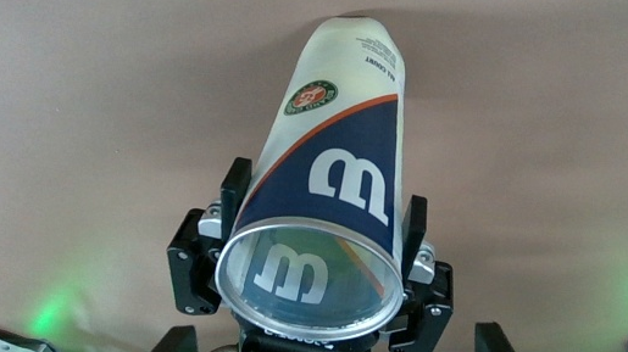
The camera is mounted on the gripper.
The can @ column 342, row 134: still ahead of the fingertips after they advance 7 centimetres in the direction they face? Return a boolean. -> false
